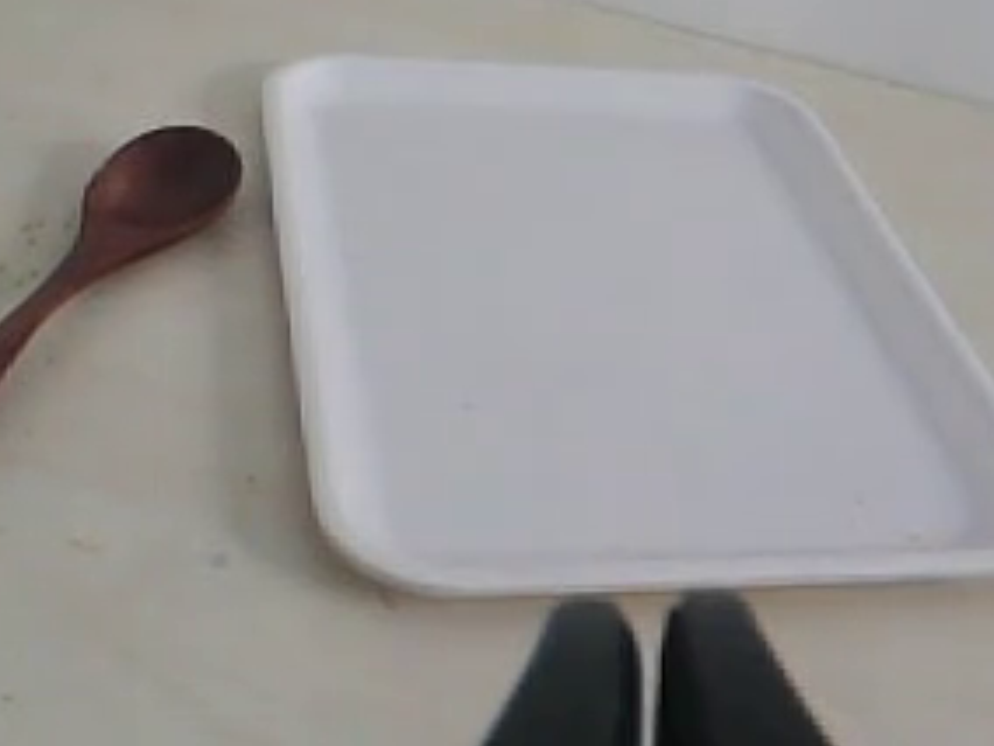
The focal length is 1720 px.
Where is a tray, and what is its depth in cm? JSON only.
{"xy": [621, 341], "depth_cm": 49.7}
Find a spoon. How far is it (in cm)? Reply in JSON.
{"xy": [162, 190], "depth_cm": 50.0}
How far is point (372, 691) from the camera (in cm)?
36.9
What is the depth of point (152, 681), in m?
0.361
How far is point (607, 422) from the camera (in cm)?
46.2
